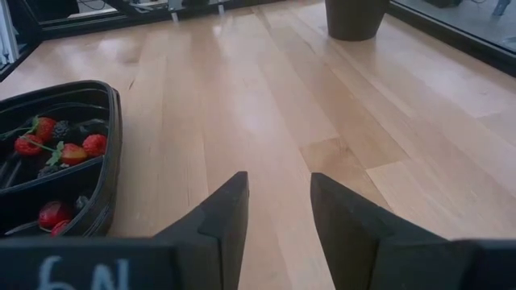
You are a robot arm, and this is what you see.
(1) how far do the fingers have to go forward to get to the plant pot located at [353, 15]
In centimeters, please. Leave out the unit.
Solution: 34.6
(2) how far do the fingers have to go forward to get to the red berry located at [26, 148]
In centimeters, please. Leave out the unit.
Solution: 15.9
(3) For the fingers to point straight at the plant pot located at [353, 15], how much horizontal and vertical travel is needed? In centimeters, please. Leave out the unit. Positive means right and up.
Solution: +13.4, +10.1
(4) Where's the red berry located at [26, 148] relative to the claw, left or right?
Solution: left
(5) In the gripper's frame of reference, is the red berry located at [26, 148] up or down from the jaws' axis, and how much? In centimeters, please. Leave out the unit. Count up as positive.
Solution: -4.4
